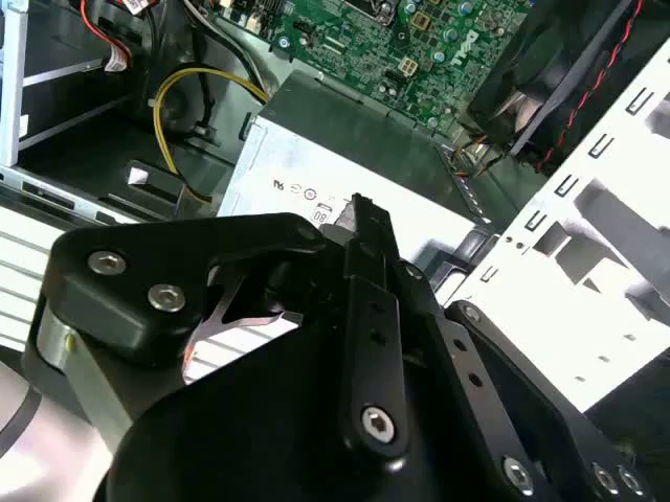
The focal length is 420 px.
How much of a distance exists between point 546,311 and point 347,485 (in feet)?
1.50

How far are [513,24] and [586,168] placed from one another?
16.5 centimetres

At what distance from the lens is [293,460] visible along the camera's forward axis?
0.206ft

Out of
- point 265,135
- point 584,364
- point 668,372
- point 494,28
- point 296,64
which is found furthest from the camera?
point 668,372

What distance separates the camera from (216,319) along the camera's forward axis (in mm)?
99

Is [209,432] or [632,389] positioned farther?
[632,389]

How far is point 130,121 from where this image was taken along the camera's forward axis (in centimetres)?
34.5

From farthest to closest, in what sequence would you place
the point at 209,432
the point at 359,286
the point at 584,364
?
the point at 584,364
the point at 359,286
the point at 209,432

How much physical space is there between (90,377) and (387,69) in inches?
11.90

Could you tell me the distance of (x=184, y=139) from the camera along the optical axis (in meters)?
0.36

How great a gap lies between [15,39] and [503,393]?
236mm

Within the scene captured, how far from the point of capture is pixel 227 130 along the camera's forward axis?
0.36 meters

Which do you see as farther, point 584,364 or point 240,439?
point 584,364

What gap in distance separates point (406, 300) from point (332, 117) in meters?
0.18

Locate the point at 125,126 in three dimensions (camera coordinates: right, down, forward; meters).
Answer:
(-0.170, -0.099, 0.335)

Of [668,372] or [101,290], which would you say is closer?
[101,290]

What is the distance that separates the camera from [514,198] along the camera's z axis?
0.814ft

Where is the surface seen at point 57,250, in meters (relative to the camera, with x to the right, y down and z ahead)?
(-0.051, 0.001, 0.075)

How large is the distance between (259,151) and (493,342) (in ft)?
0.48

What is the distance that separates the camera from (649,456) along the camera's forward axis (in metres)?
2.02

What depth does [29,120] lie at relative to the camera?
22.1 cm

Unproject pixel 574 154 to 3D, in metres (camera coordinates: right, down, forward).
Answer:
(0.110, -0.043, 0.189)

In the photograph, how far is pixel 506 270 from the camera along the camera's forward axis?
225 mm
